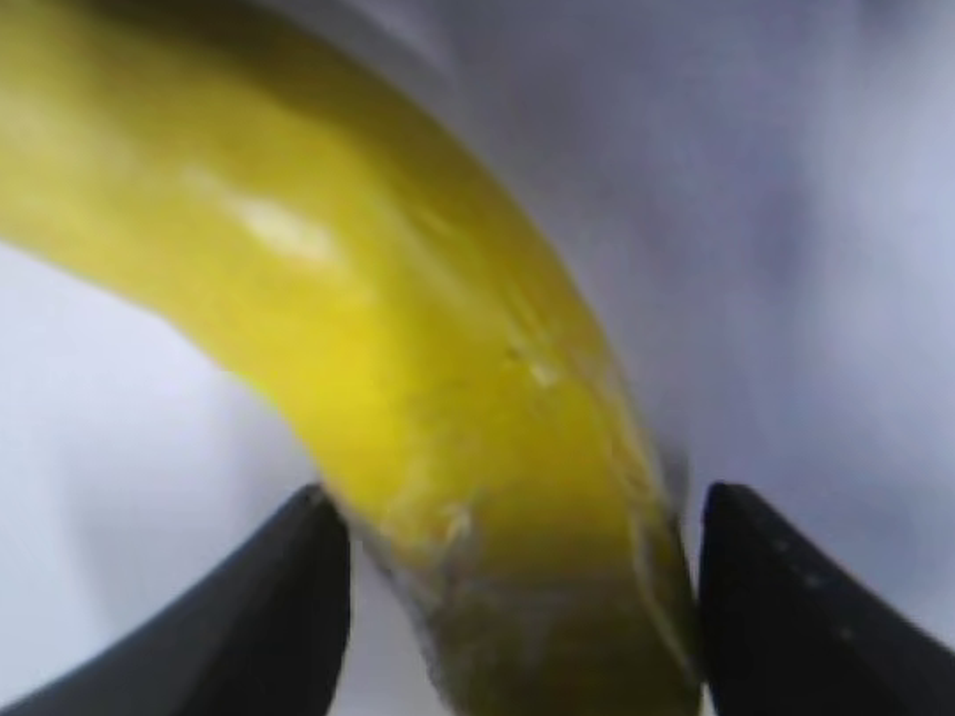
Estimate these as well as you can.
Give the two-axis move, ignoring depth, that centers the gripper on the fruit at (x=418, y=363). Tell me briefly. 0.011 m left and 0.039 m up, roughly.
